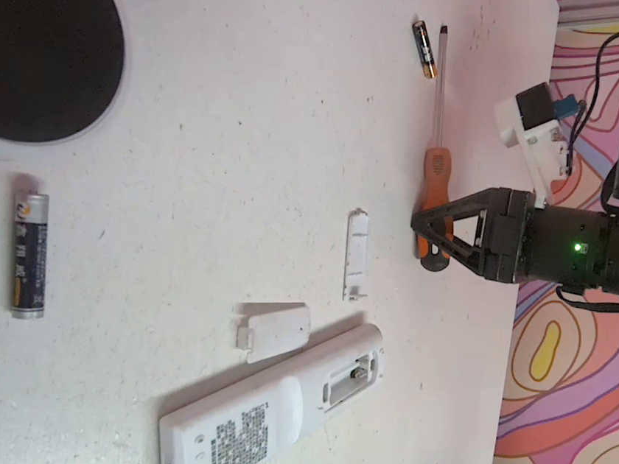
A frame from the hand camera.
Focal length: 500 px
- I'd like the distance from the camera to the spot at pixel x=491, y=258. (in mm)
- 370 mm
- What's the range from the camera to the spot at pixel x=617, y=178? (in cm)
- 32.8 cm
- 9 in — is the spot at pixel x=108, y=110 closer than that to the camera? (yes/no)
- yes
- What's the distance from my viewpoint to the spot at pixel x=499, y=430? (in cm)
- 77.3 cm
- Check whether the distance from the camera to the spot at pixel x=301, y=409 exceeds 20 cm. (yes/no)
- yes
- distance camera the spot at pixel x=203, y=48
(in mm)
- 249 mm
